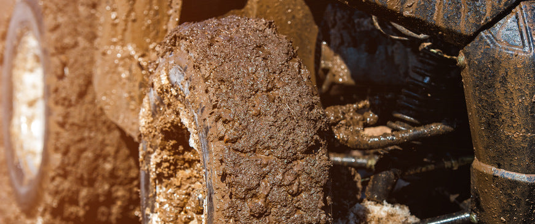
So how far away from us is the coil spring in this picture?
Around 81.4 cm.
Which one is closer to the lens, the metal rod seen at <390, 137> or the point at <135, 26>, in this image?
The metal rod seen at <390, 137>, it seems.
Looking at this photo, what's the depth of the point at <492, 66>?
Maybe 57.6 cm.
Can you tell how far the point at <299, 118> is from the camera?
I'd say 58.5 cm.
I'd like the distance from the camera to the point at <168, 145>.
About 73.3 cm.
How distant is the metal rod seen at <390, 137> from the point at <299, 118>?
Around 25.6 cm, point to point.
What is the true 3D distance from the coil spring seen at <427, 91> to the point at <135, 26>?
I'd say 63.7 cm.
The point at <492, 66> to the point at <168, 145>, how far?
Straight line: 50.4 cm.
